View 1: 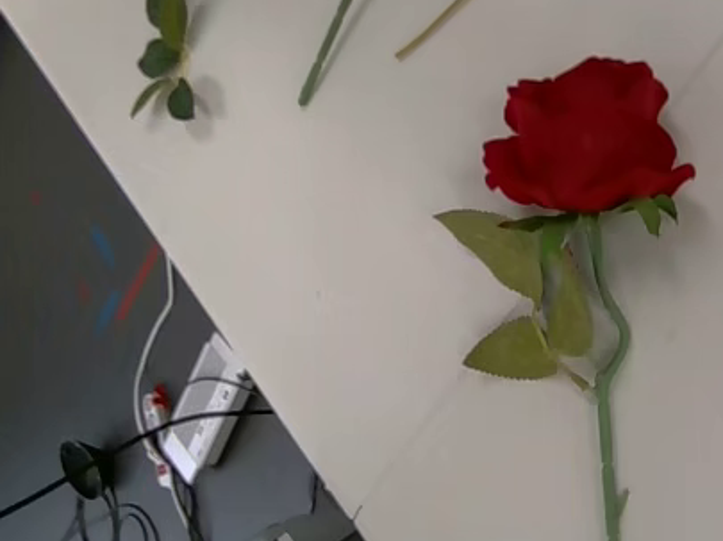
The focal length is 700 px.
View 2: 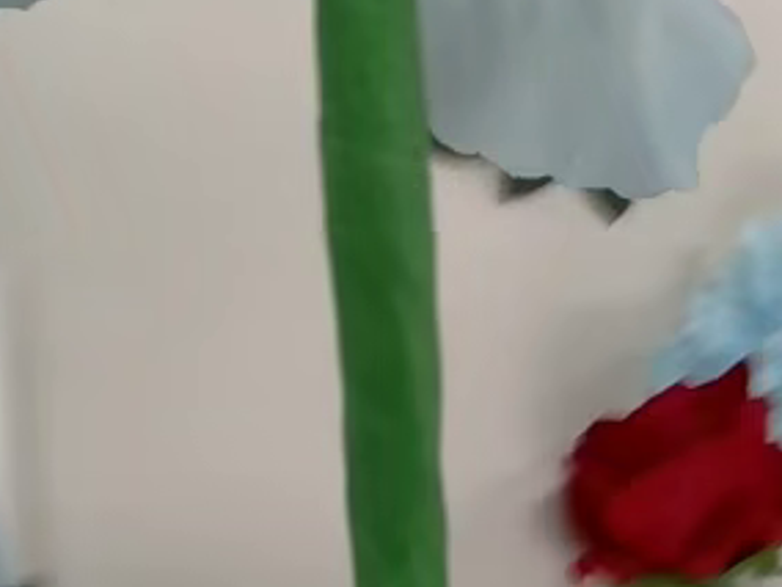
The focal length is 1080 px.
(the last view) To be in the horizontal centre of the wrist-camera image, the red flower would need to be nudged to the left.
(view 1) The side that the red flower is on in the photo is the right.
